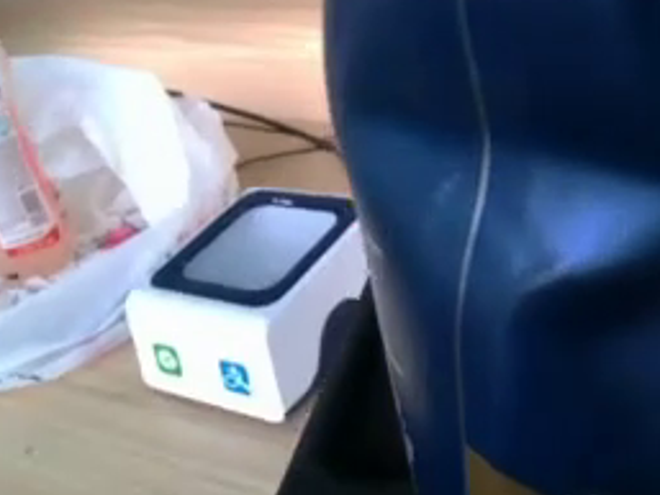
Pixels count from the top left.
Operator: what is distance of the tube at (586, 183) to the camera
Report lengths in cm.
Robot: 4.9
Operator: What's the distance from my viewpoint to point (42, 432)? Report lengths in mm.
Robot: 446
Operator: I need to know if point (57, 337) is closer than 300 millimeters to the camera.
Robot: No.
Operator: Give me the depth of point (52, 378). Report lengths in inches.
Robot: 18.8
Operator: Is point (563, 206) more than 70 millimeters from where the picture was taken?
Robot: No.
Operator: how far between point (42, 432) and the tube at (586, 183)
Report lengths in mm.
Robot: 438
